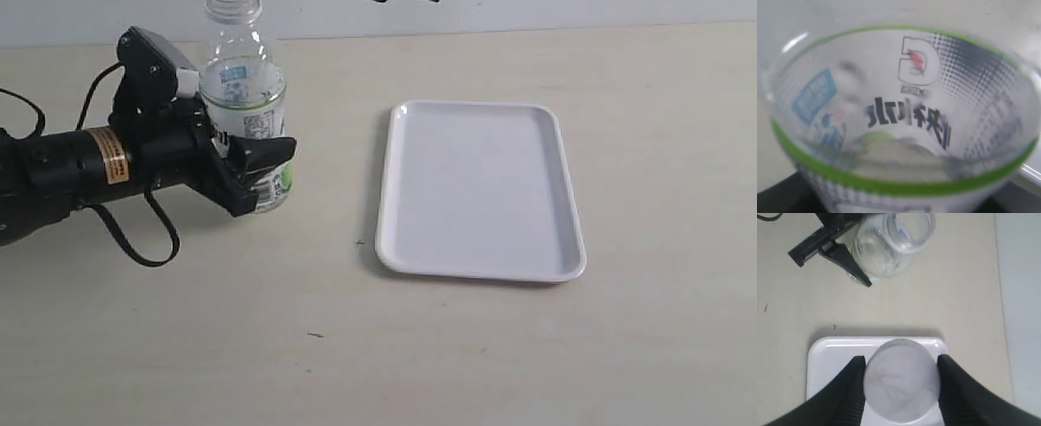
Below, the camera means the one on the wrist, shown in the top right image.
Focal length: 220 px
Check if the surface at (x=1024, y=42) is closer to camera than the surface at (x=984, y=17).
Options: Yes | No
Yes
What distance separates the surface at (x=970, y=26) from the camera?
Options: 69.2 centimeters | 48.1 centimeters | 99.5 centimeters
48.1 centimeters
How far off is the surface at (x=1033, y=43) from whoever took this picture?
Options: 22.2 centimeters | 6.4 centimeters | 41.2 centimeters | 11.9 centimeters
41.2 centimeters
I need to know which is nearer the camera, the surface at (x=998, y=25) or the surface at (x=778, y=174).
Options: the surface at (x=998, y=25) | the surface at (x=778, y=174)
the surface at (x=778, y=174)
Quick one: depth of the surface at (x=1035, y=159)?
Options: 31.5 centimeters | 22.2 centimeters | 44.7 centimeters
22.2 centimeters
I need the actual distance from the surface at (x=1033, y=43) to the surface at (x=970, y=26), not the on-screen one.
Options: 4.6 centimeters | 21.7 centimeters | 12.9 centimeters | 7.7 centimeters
12.9 centimeters
